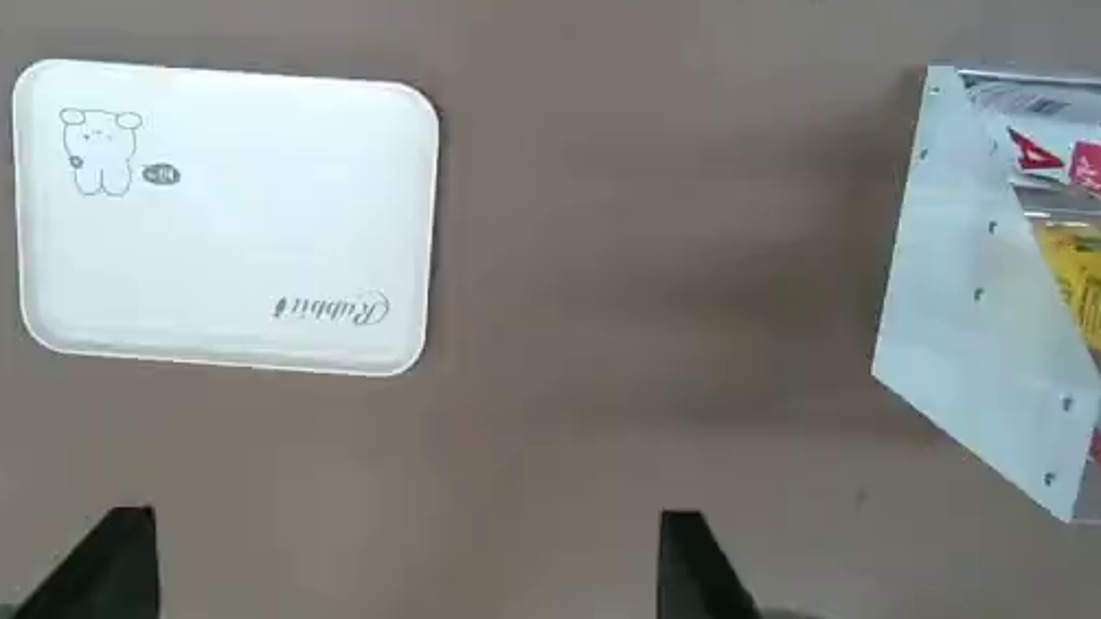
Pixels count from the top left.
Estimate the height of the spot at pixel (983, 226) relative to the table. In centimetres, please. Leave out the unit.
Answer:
9
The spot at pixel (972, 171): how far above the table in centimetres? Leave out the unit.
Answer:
7
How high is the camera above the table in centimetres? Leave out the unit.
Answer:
62
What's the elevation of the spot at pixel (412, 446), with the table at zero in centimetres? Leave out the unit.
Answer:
0
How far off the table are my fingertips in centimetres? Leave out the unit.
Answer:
48
